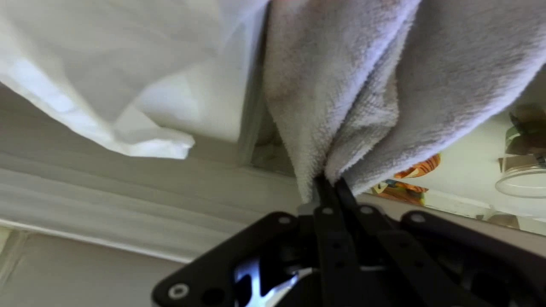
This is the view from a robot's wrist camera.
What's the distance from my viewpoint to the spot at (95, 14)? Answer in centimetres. 9.0 centimetres
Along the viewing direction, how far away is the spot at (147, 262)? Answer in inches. 7.8 inches
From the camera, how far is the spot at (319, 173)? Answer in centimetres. 15.9 centimetres
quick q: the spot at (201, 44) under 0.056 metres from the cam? No
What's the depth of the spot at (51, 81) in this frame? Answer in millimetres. 109 millimetres
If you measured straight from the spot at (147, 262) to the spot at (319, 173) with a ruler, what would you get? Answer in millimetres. 125 millimetres
